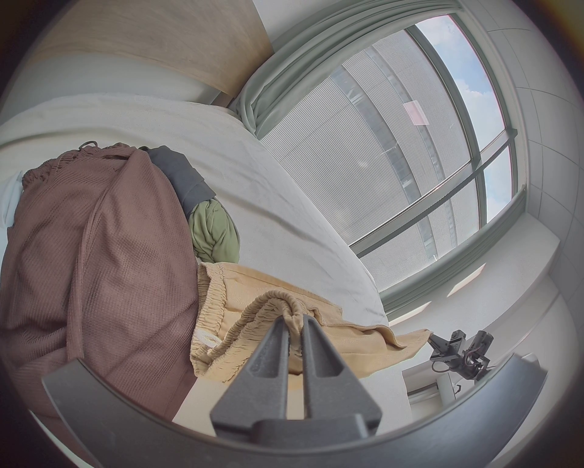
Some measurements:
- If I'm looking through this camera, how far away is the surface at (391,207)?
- 51.0 inches
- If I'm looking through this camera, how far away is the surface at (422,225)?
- 49.1 inches
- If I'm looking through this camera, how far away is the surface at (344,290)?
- 25.4 inches
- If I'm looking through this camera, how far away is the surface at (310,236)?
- 25.7 inches
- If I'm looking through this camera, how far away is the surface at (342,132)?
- 39.5 inches
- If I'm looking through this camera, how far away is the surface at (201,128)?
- 17.0 inches
